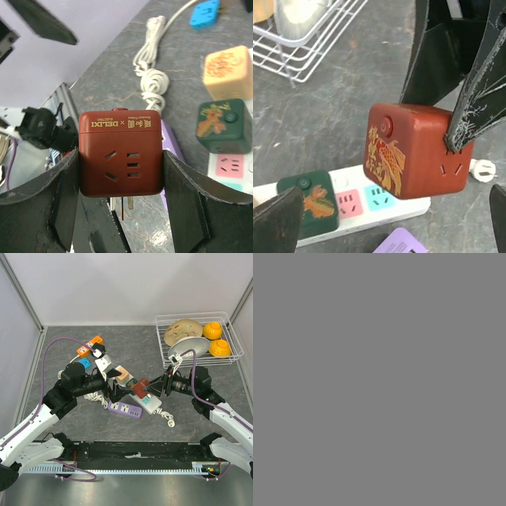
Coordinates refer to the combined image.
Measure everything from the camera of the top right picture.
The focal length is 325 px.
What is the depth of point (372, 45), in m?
0.57
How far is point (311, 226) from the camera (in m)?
0.33
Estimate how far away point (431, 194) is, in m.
0.21
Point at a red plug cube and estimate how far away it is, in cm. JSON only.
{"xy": [415, 151], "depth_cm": 19.5}
